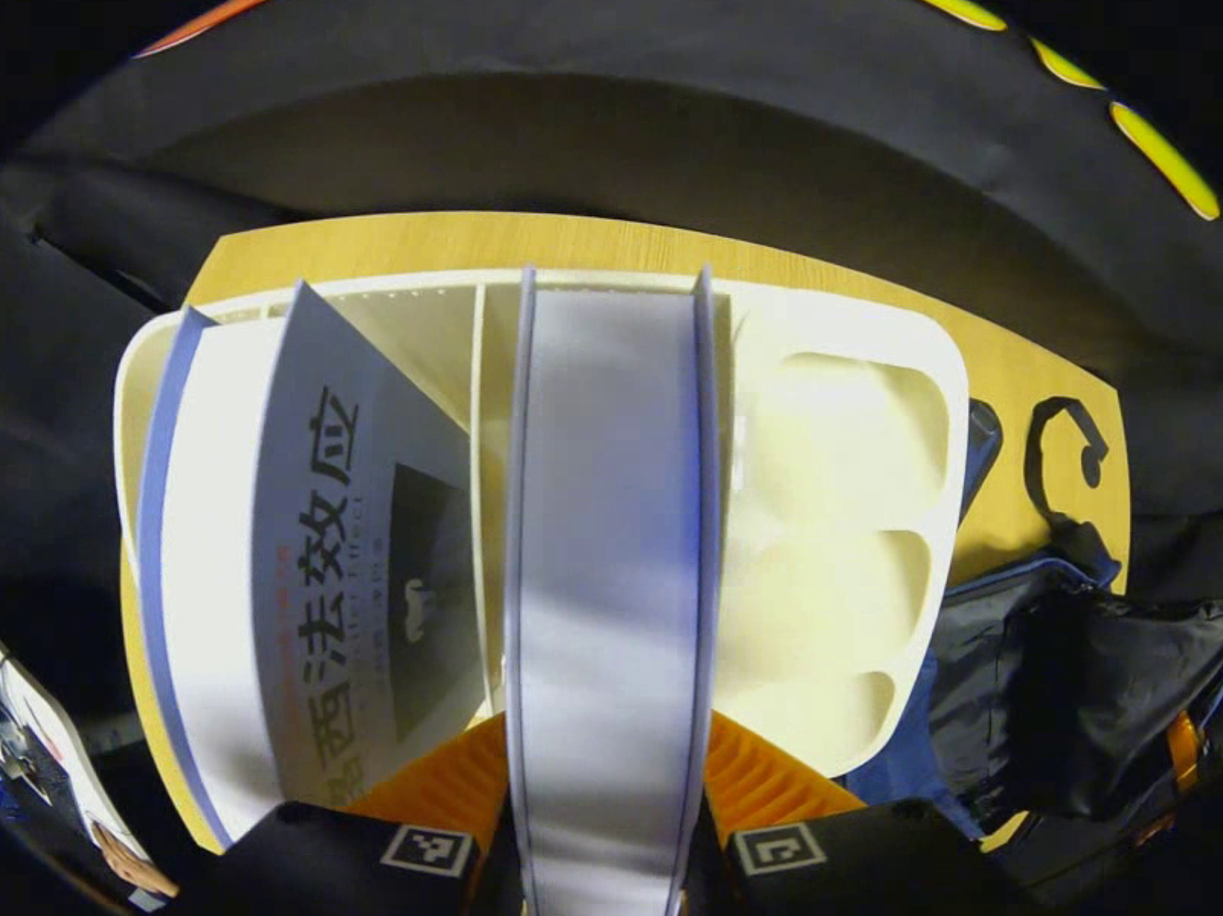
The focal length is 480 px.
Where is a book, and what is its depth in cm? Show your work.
Pixel: (606, 593)
Endpoints: (505, 600), (716, 607)
Size in the image = sqrt((716 - 505)^2 + (607 - 600)^2) = 211 px
Physical size ≈ 4.1 cm
Depth = focal length * physical size / size in the image = 480 * 4.1 / 211 = 9.3 cm
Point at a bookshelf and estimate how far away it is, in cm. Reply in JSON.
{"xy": [847, 563], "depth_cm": 14.8}
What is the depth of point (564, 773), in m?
0.089
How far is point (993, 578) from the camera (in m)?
0.279
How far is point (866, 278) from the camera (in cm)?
34.7
